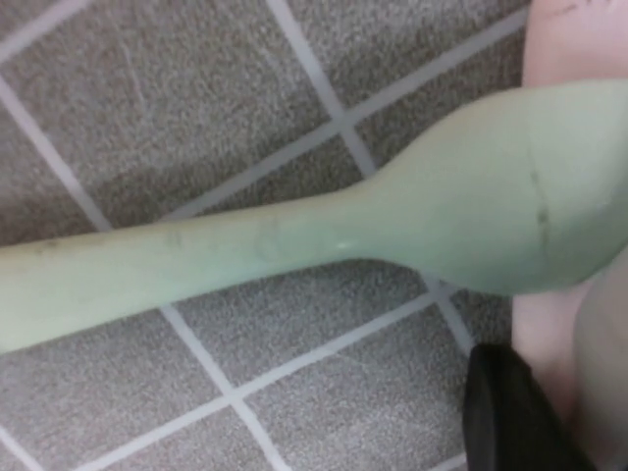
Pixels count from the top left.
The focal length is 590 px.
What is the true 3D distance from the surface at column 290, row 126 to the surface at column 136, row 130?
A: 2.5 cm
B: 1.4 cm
A: 2.5 cm
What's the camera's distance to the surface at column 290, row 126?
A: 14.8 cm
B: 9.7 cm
B: 9.7 cm
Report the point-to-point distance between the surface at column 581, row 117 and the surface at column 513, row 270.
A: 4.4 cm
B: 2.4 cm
B: 2.4 cm
